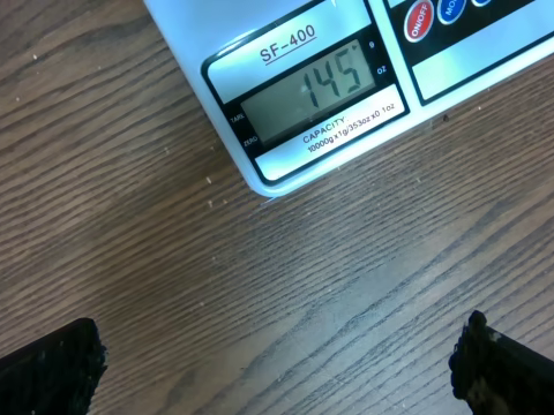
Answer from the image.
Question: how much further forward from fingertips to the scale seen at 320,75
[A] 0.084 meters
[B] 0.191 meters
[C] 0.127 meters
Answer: [A] 0.084 meters

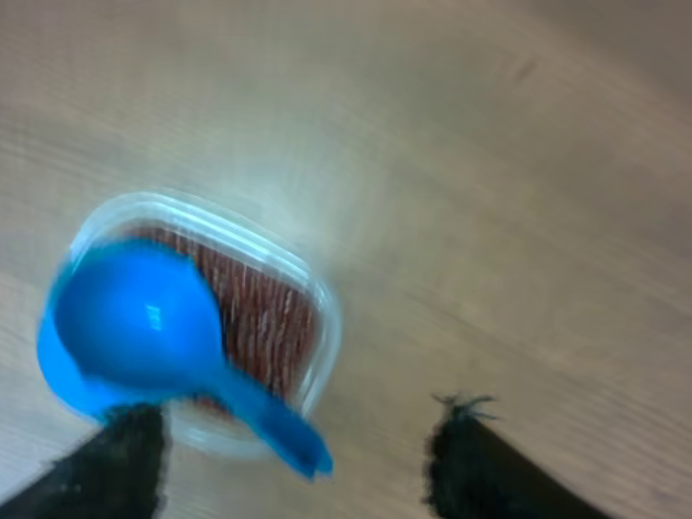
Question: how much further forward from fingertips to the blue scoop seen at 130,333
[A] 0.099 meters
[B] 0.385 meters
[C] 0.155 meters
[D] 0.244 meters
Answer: [C] 0.155 meters

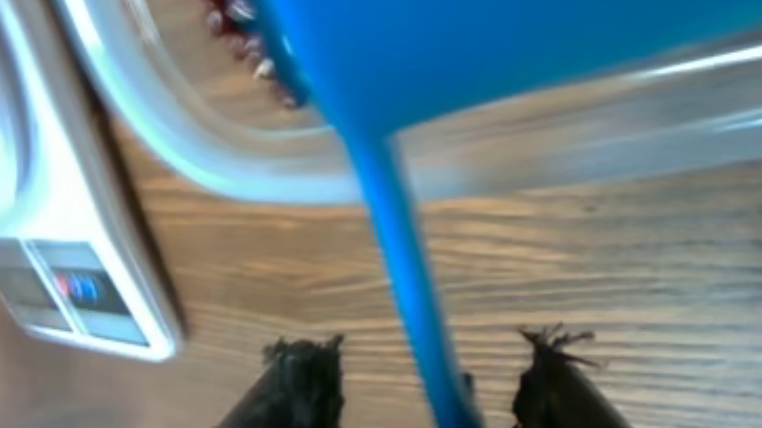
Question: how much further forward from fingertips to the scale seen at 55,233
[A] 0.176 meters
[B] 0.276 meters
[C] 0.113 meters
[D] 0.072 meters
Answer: [A] 0.176 meters

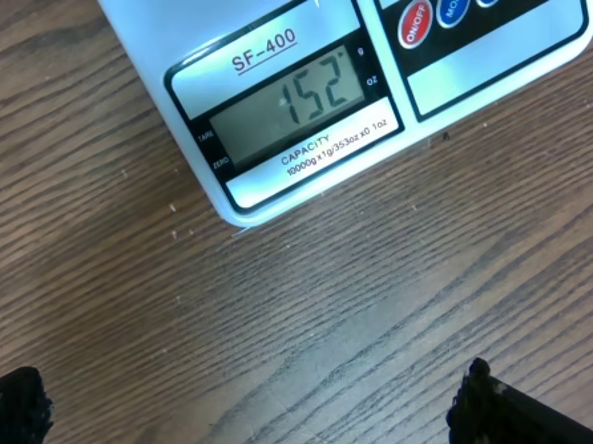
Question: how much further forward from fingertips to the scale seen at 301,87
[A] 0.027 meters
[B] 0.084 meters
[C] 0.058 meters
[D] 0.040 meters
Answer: [B] 0.084 meters

